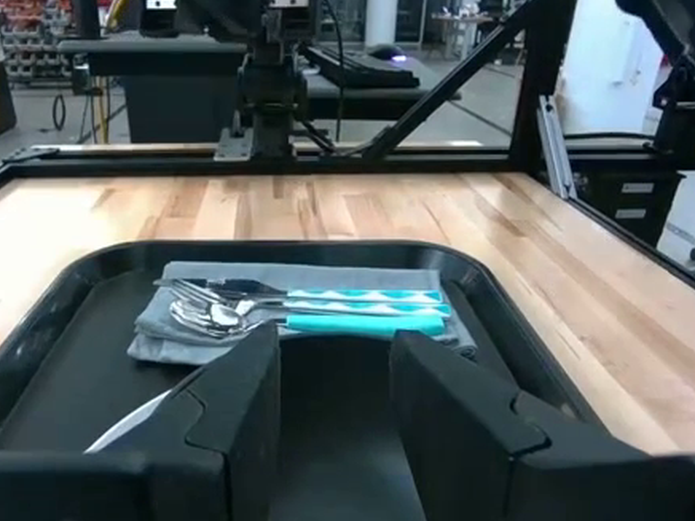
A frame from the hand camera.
Query: How far away does pixel (491, 340) sit from the point where this was shot?
Result: 38.6 cm
Query: Is the camera more than 100 cm away from pixel (466, 66)? Yes or no?
Result: no
Query: Pixel (469, 429) — depth?
Result: 7.1 cm
